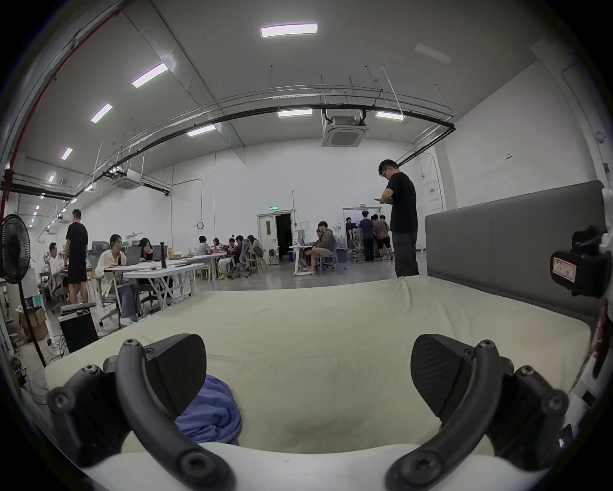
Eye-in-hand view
Operator: What is the distance between the camera and the point at column 385, row 340?
Robot: Approximately 0.54 m.
Operator: i need the depth for the point at column 268, row 248
Robot: Looks like 7.28 m.
Operator: Compute the depth of the point at column 240, row 106 in camera coordinates.
Robot: Somewhere near 4.37 m.
Operator: Depth to the point at column 366, row 278, please.
Robot: 3.78 m from the camera.
Operator: What is the distance between the point at column 268, row 248 and the point at column 240, row 106, measured point to point?
Robot: That's roughly 5.38 m.
Operator: Which one is less deep in the scene, the point at column 382, row 150 or the point at column 342, row 275?
Robot: The point at column 342, row 275 is closest.
Operator: Is the gap between the camera and the point at column 246, row 207 smaller than 3 m?
Robot: no
